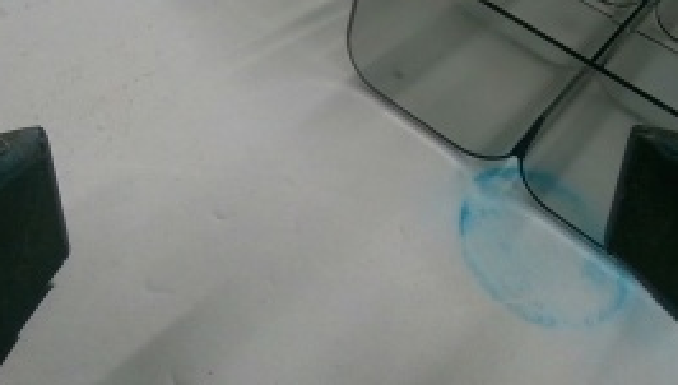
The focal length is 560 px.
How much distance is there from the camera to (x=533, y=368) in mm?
128

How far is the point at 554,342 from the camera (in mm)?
133

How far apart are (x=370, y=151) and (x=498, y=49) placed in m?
0.043

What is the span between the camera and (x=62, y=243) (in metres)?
0.081

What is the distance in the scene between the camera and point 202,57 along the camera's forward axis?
0.545 ft

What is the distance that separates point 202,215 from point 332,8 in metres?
0.098

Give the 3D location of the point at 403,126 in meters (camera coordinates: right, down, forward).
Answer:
(0.019, -0.020, 0.165)

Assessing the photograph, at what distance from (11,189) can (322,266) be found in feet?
0.251

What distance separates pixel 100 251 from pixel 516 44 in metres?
0.107

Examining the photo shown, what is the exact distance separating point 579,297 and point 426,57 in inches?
2.87

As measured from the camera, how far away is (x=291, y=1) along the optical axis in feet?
0.629

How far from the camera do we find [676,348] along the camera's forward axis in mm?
139

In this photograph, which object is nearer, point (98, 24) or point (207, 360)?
point (207, 360)

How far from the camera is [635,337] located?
138 mm

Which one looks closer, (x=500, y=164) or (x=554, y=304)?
(x=554, y=304)

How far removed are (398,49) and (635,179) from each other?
8.8cm

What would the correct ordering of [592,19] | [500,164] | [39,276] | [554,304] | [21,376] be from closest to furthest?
[39,276] < [21,376] < [554,304] < [500,164] < [592,19]

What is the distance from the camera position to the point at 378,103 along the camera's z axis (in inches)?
6.64

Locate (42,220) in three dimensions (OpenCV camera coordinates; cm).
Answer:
(-4.1, 0.4, 7.4)

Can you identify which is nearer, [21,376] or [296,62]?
[21,376]

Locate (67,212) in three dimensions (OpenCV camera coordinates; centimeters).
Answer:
(-6.3, 0.5, 12.6)

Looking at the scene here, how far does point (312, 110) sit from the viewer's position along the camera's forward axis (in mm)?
161

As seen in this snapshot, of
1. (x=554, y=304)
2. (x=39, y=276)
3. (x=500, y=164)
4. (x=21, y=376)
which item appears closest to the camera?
(x=39, y=276)
